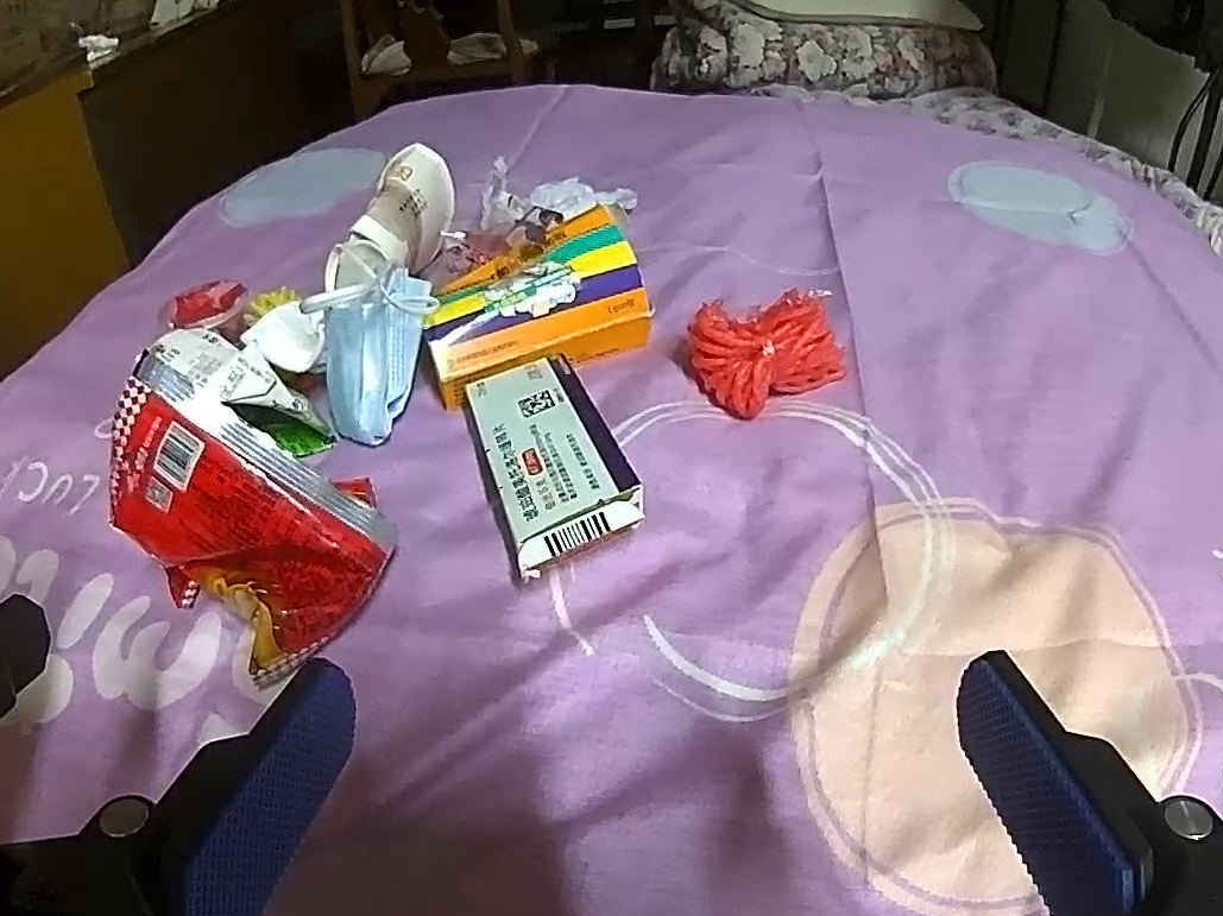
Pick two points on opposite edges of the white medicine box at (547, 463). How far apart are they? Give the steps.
Real span ≈ 4.9 cm
Edge pixels: (484, 486), (615, 440)
Span in pixels = √((615 - 484)² + (486 - 440)²) = 139 px
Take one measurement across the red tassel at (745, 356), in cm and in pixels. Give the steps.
Real span ≈ 6.3 cm
Edge pixels: (688, 374), (832, 330)
Span in pixels = √((832 - 688)² + (374 - 330)²) = 151 px
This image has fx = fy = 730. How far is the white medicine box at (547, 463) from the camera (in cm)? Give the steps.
Depth = focal length × real span / span in pixels = 730 × 4.9 / 139 = 25.7 cm
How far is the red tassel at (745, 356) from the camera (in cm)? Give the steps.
Depth = focal length × real span / span in pixels = 730 × 6.3 / 151 = 30.5 cm
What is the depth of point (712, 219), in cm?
43.5
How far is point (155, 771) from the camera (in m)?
0.185
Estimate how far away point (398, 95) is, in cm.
146.2
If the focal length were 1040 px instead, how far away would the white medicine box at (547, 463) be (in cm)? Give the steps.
Depth = focal length × real span / span in pixels = 1040 × 4.9 / 139 = 36.7 cm
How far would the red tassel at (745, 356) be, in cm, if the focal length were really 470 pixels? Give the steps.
Depth = focal length × real span / span in pixels = 470 × 6.3 / 151 = 19.6 cm
